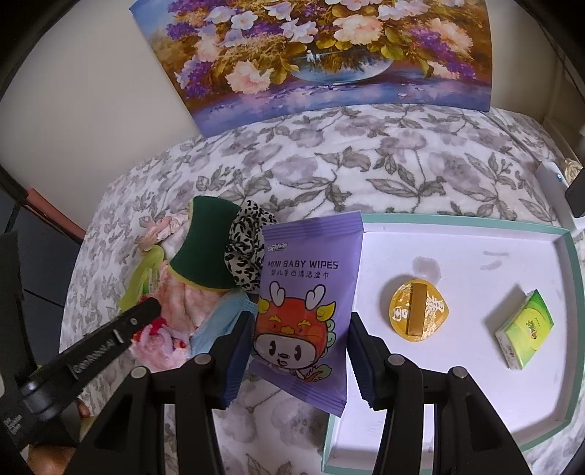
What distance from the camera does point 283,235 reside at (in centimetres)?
12.6

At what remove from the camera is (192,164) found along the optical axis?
0.382 metres

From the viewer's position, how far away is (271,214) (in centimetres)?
23.6

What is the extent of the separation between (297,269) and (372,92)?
1.173ft

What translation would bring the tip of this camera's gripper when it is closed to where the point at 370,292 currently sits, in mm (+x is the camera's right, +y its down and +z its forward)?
(66, -4, 66)

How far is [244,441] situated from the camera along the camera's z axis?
0.550 feet

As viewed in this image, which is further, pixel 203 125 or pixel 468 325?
pixel 203 125

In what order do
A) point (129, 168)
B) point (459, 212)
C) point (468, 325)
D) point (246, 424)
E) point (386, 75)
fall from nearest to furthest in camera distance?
1. point (468, 325)
2. point (246, 424)
3. point (459, 212)
4. point (386, 75)
5. point (129, 168)

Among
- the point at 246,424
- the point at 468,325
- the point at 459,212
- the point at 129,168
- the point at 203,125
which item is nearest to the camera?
the point at 468,325

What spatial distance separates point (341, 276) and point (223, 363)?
0.064m

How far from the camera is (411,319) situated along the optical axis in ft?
0.518

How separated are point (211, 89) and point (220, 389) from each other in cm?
45.7

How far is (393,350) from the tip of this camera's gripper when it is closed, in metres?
0.101

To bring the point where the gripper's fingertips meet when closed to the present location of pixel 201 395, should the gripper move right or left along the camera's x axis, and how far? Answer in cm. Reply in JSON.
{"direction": "left", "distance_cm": 3.1}

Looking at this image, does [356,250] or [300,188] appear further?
[300,188]

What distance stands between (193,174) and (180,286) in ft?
0.798

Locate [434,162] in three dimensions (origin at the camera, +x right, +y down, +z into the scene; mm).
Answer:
(175, -121, 228)

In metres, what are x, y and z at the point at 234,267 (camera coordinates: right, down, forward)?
(-0.056, 0.009, 0.199)

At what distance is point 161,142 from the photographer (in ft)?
1.532

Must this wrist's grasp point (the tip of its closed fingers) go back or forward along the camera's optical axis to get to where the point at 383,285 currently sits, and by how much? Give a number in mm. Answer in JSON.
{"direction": "forward", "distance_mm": 65}

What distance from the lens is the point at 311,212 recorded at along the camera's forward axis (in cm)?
25.0

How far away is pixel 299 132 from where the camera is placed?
319 millimetres

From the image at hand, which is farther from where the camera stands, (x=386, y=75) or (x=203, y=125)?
(x=203, y=125)

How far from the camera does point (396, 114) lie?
282 mm

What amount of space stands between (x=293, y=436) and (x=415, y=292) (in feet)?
0.557

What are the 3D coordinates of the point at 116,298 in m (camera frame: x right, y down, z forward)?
(-0.327, 0.074, 0.306)

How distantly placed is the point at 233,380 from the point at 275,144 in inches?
13.22
